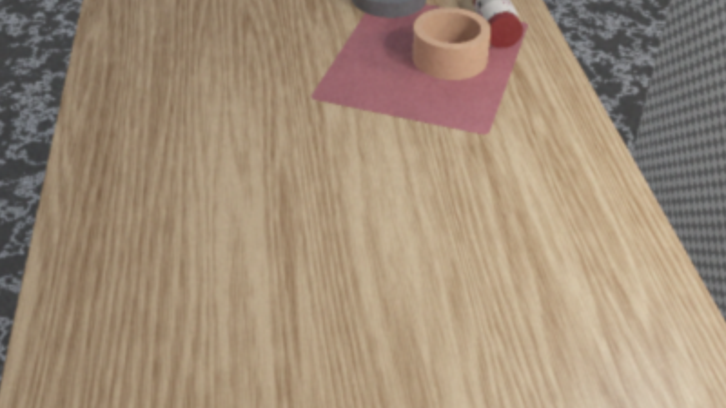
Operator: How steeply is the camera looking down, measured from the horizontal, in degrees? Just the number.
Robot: 43
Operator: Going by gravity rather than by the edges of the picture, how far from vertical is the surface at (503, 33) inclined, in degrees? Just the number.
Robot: 0
